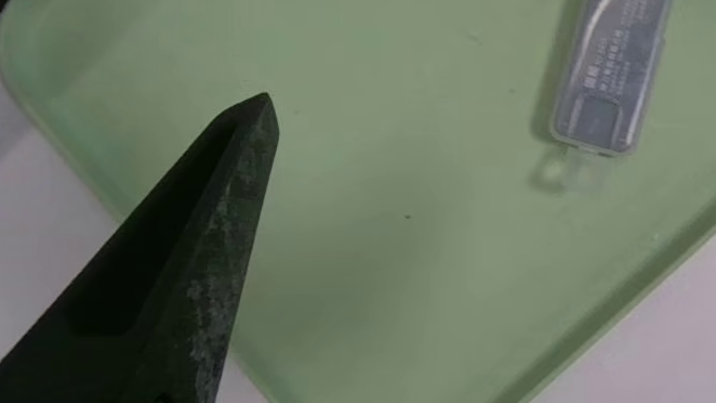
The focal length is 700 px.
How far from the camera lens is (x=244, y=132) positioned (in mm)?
114

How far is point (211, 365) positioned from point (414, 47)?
217mm

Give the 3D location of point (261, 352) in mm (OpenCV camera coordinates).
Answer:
(-39, 63, 310)

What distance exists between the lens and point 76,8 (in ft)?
1.064

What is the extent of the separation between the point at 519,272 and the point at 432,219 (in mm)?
42

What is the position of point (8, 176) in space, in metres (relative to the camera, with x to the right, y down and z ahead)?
(-0.151, -0.012, 0.336)

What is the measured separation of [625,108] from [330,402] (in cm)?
17.1

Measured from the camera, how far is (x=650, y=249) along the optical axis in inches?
10.76

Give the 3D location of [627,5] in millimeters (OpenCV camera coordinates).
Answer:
(107, -78, 260)

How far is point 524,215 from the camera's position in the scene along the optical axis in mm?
284

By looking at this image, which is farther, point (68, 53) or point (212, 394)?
point (68, 53)

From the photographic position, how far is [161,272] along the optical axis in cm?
8.9

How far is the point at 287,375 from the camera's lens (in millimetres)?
308

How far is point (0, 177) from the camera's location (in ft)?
1.104

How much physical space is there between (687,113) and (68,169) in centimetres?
26.7

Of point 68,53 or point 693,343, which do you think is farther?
point 68,53

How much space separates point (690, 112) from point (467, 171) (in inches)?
3.78

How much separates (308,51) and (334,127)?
0.113 ft

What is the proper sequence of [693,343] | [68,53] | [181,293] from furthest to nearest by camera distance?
[68,53], [693,343], [181,293]

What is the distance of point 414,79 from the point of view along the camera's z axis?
0.961 ft

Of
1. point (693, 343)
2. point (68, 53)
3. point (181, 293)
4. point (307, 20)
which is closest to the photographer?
point (181, 293)

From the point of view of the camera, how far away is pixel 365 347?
11.82 inches

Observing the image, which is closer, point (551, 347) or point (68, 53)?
point (551, 347)
